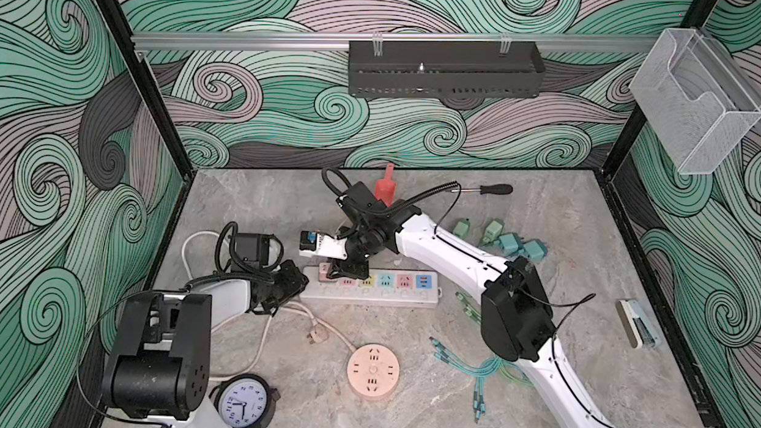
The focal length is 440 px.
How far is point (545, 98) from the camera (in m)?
1.10
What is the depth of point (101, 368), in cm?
90.4
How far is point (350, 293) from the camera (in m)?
0.96
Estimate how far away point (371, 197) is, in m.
0.80
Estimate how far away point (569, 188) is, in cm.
120.2
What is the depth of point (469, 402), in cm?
84.3
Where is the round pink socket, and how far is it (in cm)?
(374, 371), 85.5 cm
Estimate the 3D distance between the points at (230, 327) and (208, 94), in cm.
56.4
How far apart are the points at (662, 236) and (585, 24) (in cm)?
52.8
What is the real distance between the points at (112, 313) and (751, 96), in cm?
129.6
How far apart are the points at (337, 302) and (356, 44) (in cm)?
55.9
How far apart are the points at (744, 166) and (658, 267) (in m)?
0.33
